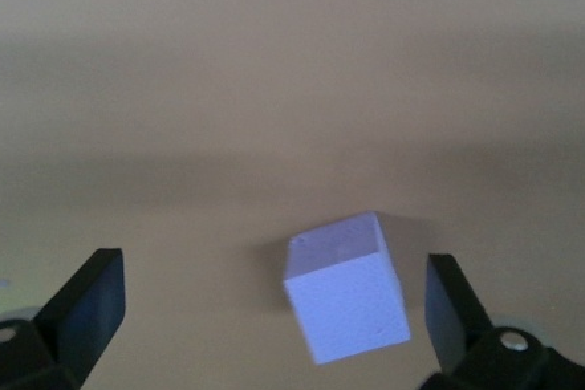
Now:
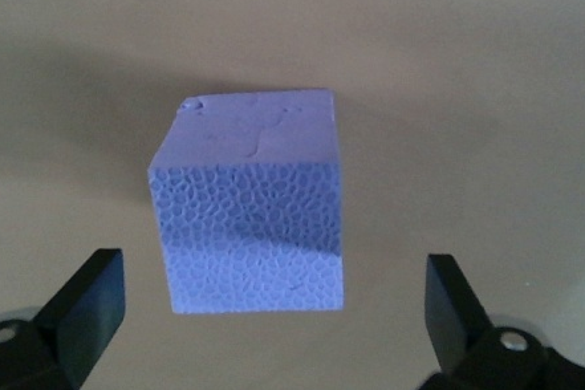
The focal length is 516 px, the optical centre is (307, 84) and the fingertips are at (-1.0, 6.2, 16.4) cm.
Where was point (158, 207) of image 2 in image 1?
[293, 304]
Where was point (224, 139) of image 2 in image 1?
[318, 256]
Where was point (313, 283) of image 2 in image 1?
[388, 325]
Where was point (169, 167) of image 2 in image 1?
[293, 281]
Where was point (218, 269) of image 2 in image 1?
[334, 331]
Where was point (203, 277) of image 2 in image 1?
[327, 337]
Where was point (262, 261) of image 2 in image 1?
[356, 320]
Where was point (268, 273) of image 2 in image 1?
[361, 326]
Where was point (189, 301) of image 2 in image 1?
[323, 355]
